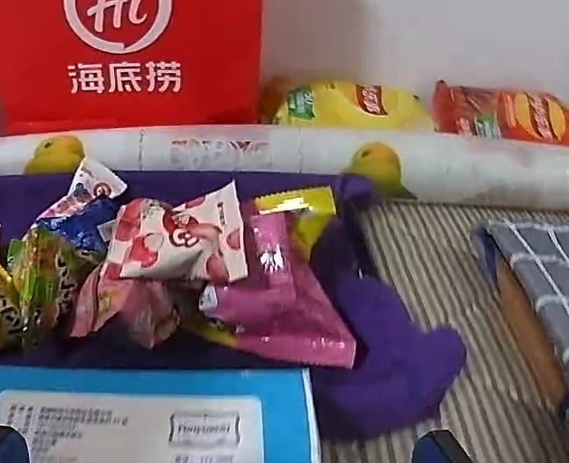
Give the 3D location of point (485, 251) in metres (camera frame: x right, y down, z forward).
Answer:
(0.155, 0.013, 0.399)

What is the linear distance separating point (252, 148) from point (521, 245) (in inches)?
8.34

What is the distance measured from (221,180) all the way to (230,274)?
0.152 m

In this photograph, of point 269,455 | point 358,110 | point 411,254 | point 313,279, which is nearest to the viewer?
point 269,455

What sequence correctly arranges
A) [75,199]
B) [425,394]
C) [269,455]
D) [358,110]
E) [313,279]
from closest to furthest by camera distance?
[269,455]
[425,394]
[313,279]
[75,199]
[358,110]

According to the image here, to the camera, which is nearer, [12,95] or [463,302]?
[463,302]

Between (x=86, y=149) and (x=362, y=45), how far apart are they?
0.999 feet

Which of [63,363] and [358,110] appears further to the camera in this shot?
[358,110]

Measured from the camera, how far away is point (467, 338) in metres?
0.341

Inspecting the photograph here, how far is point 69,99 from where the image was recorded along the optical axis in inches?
16.79

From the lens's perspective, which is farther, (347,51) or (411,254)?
(347,51)

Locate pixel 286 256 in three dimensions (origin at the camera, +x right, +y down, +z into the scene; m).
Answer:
(0.001, 0.014, 0.289)

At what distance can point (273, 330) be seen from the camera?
0.299 meters

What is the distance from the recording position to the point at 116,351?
0.288m

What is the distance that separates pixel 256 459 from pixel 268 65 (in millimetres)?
432

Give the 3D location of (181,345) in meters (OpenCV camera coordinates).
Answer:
(-0.059, 0.066, 0.304)

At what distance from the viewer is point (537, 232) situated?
0.386 meters

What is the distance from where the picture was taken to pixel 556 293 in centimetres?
32.4

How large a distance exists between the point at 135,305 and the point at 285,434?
10.5cm

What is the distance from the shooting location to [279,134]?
416 millimetres

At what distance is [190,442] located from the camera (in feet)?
0.646

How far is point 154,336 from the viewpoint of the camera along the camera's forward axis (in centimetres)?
28.2
